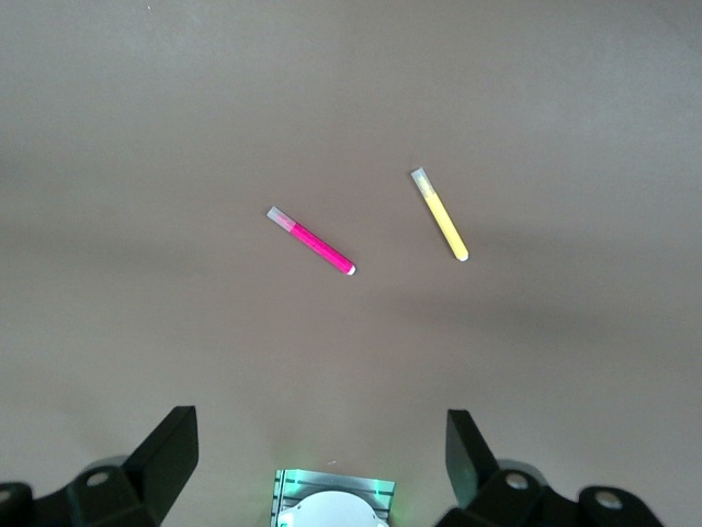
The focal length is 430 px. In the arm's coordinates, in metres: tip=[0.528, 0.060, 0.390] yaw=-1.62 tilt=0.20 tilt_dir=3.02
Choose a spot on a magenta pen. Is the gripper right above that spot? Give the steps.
Magenta pen: pixel (283, 220)
Spot straight below the gripper: (346, 215)
Gap right in the picture ≈ -0.080 m
Gap up in the picture ≈ -0.005 m
Picture right, in the arm's axes = (cos(yaw), sin(yaw)) = (cos(-1.62), sin(-1.62)) = (-0.049, -0.999)
Picture up, in the arm's axes = (-sin(yaw), cos(yaw)) = (0.999, -0.049)
Move = gap right * picture right + gap up * picture up = -0.080 * (-0.049, -0.999) + (-0.005) * (0.999, -0.049) = (-0.001, 0.080) m
Target = tip + move = (0.528, 0.060) + (-0.001, 0.080) = (0.527, 0.140) m
Length of the move = sqrt((-0.001)^2 + 0.080^2) = 0.080 m
Lined up (within 0.02 m)? 0.080 >= 0.02, so no
